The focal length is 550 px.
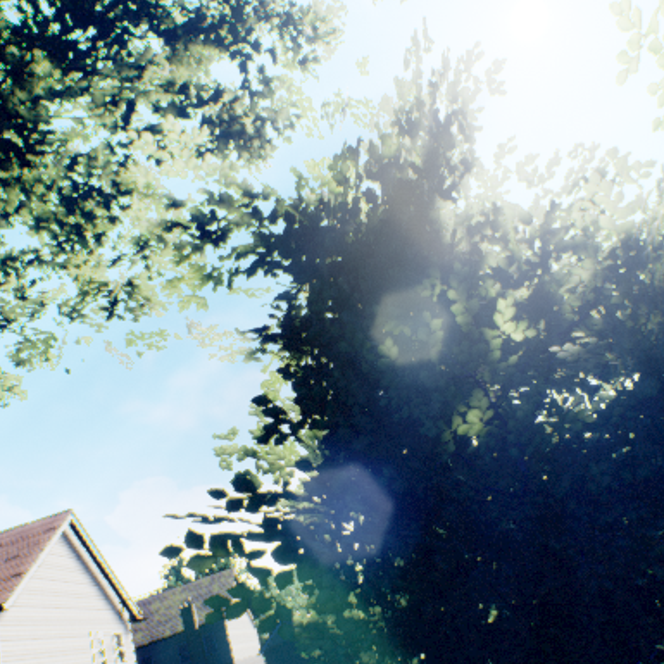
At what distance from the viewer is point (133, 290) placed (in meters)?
10.1

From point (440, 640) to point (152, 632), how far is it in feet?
161

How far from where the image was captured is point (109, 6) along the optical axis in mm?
5760

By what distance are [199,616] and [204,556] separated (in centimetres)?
4779

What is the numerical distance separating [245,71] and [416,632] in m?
7.25

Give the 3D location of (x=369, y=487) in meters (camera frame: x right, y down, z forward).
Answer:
(0.25, 1.00, 3.41)

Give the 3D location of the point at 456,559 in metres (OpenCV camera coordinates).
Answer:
(0.68, 1.25, 2.84)

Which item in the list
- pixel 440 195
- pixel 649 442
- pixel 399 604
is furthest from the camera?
pixel 399 604

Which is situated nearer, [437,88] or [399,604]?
[399,604]

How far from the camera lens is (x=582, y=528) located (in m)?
2.17

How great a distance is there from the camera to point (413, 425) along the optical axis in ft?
9.18

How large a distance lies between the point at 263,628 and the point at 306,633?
82 cm

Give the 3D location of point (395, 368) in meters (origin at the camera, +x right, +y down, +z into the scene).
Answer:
(0.24, 0.14, 2.05)

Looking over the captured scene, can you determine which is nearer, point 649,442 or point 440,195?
point 649,442

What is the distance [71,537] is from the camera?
82.6 ft

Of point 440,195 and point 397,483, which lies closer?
point 397,483

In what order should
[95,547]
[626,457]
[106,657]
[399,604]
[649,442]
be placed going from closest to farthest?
1. [649,442]
2. [626,457]
3. [399,604]
4. [106,657]
5. [95,547]

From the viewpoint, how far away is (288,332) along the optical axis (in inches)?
156

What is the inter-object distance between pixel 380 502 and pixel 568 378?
1.72 metres

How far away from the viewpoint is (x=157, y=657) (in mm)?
41928

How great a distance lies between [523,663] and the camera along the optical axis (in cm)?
206

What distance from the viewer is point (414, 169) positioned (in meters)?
3.14

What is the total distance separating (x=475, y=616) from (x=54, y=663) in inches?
957
